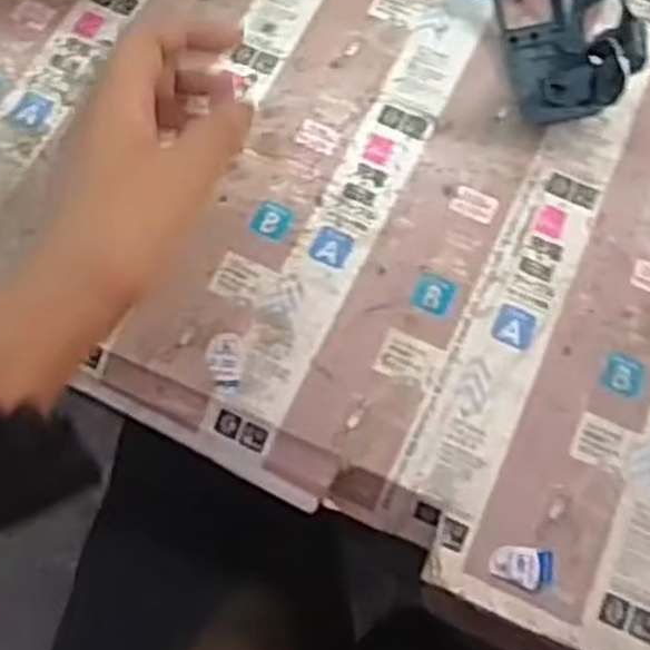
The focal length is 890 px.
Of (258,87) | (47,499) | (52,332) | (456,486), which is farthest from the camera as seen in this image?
(258,87)

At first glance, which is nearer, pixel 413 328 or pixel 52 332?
pixel 52 332

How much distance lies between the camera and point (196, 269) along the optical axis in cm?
47.0

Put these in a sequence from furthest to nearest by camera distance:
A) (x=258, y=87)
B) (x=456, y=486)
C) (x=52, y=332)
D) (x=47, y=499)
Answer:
(x=258, y=87), (x=456, y=486), (x=47, y=499), (x=52, y=332)

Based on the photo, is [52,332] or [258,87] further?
[258,87]

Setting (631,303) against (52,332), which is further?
(631,303)

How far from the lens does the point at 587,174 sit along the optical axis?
0.47 meters

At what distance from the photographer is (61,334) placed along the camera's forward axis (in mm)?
328

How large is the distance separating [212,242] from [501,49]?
0.648 feet

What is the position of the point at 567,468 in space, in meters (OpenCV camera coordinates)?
(0.119, 0.069, 0.439)

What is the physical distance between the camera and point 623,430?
44.0 cm

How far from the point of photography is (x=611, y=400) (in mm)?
445

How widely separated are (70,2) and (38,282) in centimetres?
27.6

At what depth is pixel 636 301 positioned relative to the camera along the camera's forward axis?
0.46 m

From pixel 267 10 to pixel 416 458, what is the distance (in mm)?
273

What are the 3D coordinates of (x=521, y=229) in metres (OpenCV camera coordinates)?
(0.105, -0.051, 0.467)

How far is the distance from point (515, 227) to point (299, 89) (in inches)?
5.74

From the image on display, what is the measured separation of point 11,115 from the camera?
0.50 m

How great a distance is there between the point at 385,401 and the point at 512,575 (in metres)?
0.10

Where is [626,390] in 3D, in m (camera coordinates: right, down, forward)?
(0.152, 0.032, 0.446)

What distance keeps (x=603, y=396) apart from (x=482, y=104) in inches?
6.82

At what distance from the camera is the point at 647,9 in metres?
0.50

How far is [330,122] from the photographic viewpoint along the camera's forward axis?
489mm
